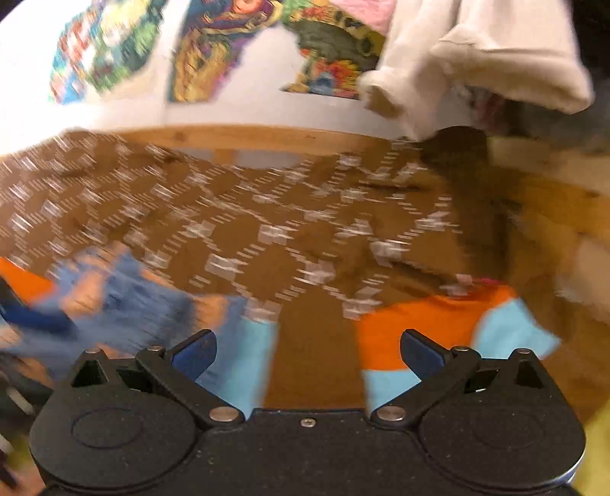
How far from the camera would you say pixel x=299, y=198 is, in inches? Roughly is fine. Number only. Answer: 18
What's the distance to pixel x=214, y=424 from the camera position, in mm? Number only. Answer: 52
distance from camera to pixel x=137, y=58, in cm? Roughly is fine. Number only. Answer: 51
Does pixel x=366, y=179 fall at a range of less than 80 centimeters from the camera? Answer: Yep
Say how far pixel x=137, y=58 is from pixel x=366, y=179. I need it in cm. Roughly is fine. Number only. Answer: 70
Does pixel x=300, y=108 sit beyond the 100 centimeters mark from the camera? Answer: Nope
